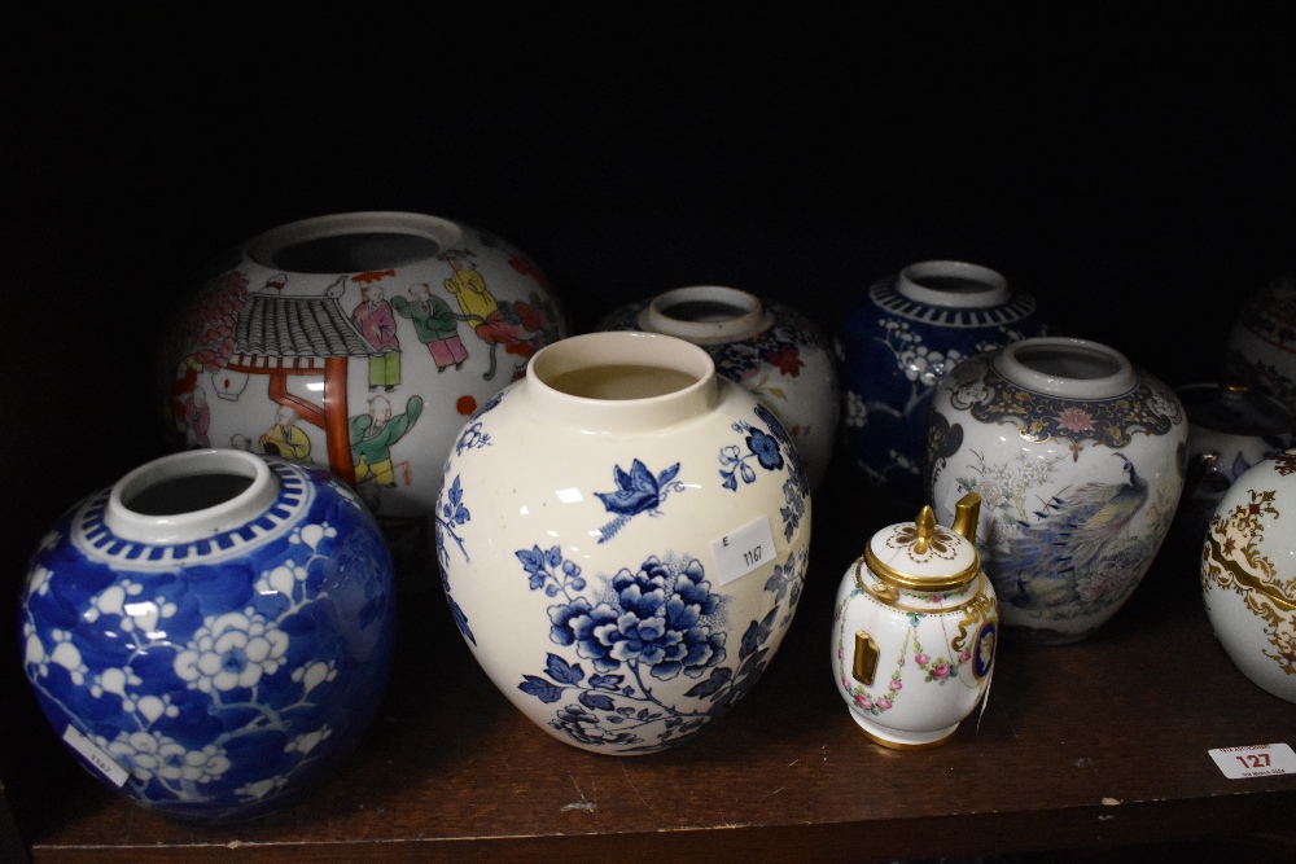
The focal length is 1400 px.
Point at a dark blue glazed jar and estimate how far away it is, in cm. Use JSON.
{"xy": [210, 631], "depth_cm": 57.4}
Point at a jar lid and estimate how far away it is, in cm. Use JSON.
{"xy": [927, 551], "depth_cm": 65.1}
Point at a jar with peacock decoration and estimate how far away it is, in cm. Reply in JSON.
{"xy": [1058, 477], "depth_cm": 68.5}
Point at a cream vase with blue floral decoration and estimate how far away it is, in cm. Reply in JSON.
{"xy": [624, 542], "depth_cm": 58.6}
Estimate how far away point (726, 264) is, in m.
0.906
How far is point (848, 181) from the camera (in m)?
0.883
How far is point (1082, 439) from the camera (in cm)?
68.3
